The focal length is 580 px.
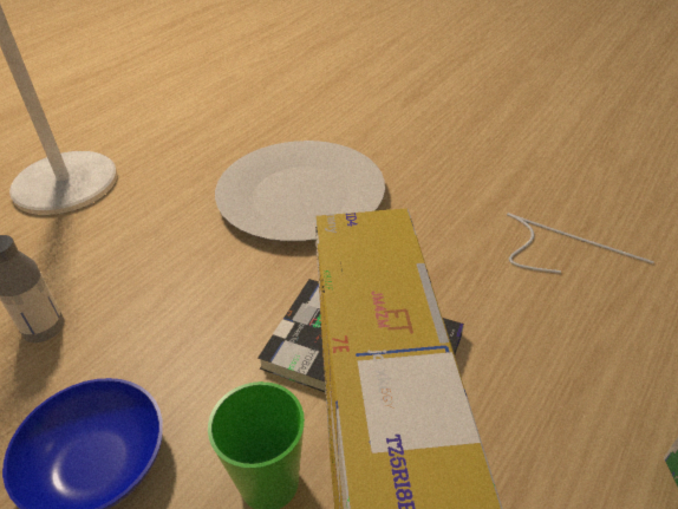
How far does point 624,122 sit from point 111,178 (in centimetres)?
83.3

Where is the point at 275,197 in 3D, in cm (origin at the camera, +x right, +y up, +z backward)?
(-9.2, 8.2, -83.2)

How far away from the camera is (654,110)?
100.0cm

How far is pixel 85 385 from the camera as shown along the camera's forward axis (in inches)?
22.10

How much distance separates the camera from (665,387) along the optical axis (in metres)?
0.588

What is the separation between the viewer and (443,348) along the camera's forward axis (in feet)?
0.861

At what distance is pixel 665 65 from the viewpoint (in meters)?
1.126

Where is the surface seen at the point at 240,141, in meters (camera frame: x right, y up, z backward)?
(-0.166, 0.190, -0.959)

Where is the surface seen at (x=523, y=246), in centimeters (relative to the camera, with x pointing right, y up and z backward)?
(23.6, 1.1, -74.4)

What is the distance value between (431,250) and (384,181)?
142 mm

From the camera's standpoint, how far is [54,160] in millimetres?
835

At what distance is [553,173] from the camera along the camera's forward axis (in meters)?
0.869

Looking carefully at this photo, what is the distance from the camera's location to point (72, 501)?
50.4cm

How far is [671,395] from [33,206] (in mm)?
829

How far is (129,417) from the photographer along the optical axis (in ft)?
1.842

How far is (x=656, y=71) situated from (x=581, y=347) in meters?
0.740
